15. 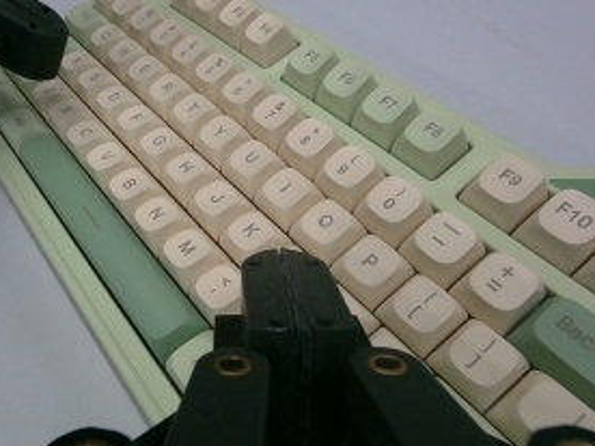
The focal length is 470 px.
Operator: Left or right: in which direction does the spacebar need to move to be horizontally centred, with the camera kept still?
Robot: Right
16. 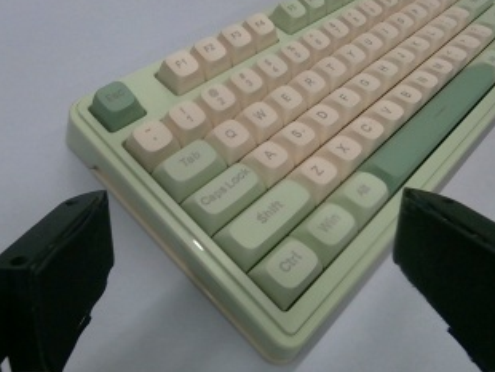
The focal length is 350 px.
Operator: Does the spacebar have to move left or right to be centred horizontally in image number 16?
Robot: Left
